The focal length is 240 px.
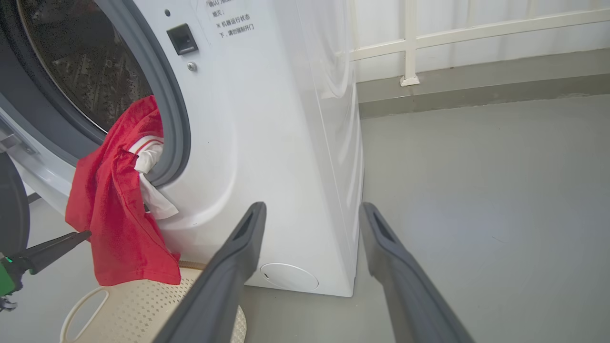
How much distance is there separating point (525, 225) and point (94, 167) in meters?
0.792

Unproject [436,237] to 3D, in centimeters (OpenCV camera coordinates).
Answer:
(28.0, 14.4, 49.3)

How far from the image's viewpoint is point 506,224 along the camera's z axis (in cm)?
47.3

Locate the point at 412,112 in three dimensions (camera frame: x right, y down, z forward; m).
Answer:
(0.405, -0.215, 0.875)

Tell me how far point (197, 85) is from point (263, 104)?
77 millimetres

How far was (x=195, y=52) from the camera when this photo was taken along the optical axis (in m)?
0.204

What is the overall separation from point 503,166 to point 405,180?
0.241 metres

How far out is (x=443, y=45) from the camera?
2.883 ft

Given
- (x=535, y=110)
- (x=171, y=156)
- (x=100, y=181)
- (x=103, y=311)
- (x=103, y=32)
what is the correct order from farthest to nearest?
(x=535, y=110) → (x=103, y=32) → (x=103, y=311) → (x=100, y=181) → (x=171, y=156)

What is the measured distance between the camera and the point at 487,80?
0.797 metres

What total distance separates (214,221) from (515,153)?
753mm

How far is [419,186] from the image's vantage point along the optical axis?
0.612m

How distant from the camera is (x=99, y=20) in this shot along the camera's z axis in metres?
0.482

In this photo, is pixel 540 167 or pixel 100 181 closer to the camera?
pixel 100 181

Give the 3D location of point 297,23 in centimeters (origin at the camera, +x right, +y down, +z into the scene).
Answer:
(-0.7, -11.8, 18.8)

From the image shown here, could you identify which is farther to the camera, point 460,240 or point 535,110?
point 535,110

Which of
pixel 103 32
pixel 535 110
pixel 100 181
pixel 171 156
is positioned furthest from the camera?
pixel 535 110

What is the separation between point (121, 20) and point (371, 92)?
872 mm

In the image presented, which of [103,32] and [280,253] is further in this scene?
[103,32]

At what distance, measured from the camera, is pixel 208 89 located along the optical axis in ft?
0.735

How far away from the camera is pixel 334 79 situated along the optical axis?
12.67 inches

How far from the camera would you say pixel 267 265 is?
0.397 meters

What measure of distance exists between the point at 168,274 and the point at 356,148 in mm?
443
